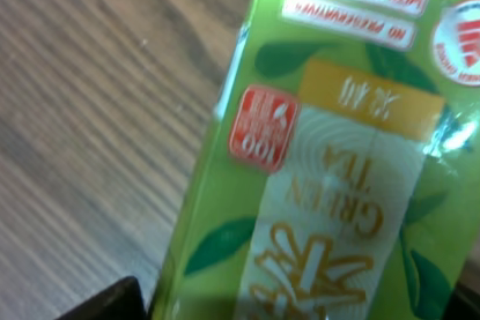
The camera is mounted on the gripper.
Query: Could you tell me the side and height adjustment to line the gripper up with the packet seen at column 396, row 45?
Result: It needs 1.9 cm right and 6.2 cm up.
